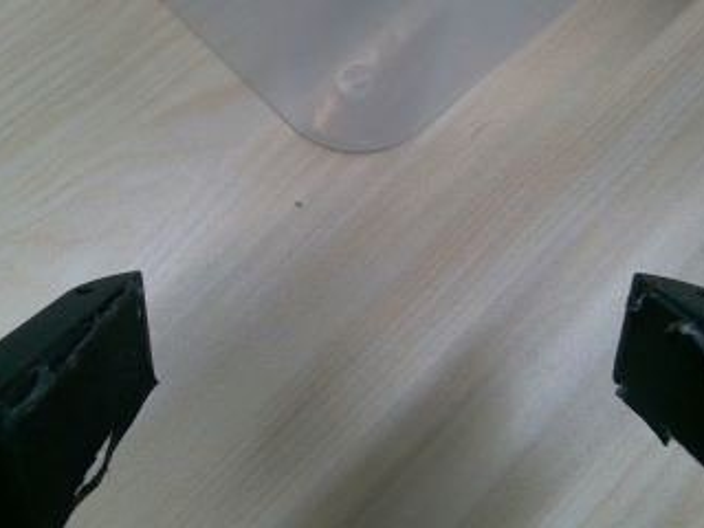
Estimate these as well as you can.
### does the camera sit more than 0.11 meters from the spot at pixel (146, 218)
Yes

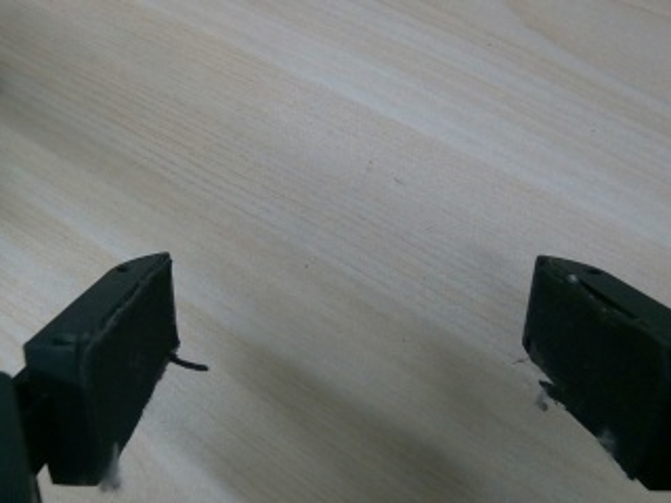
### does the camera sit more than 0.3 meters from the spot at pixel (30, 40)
No

